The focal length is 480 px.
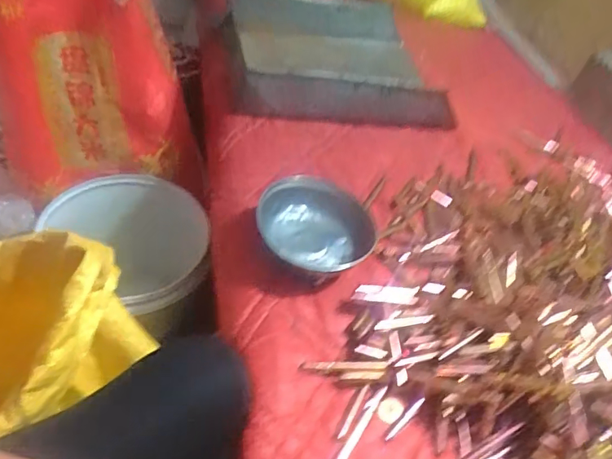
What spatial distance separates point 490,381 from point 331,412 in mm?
155

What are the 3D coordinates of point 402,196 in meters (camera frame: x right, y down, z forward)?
(0.143, -0.049, 0.707)

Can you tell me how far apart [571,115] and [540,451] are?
33.60 inches

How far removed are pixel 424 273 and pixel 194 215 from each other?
0.48m

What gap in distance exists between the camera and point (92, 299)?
1.770ft

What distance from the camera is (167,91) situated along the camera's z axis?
1.17 metres

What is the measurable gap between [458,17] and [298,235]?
0.90m

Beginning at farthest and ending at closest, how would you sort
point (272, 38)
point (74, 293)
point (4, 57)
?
point (272, 38) → point (4, 57) → point (74, 293)

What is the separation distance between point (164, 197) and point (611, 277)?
0.73 metres

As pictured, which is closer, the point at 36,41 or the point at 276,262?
the point at 276,262

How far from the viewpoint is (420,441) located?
0.47 meters

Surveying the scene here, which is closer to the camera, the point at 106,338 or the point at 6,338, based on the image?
the point at 106,338

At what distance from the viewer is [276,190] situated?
0.61m

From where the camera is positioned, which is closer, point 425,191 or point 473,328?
point 473,328

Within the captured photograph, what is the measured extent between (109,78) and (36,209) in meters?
0.27

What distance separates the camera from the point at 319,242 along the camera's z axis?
1.983 feet

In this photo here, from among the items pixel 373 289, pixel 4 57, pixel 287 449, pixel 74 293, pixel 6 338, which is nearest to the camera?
pixel 287 449

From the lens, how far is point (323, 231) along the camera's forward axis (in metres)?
0.61

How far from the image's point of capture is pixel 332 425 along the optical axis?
46.0cm

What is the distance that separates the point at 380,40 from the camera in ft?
3.35

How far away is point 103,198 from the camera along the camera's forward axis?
885mm

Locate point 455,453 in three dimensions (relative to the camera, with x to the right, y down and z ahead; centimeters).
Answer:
(14.4, 21.5, 46.7)

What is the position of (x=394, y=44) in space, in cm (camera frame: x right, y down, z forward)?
(18.9, -39.6, 102.6)
